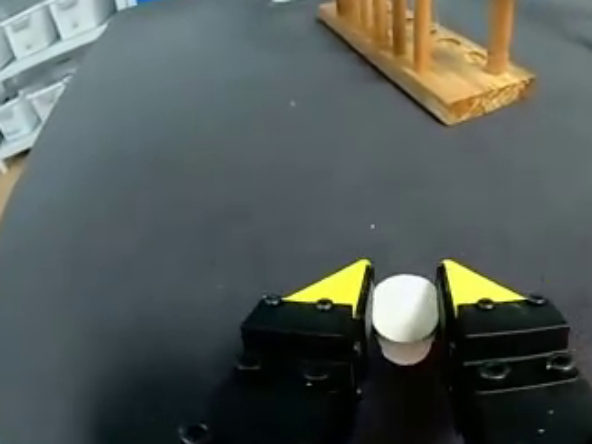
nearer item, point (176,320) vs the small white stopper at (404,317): the small white stopper at (404,317)
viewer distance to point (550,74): 8.3 in
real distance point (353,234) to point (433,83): 4.3 in
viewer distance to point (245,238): 6.7 in
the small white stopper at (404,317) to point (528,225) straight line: 3.3 in
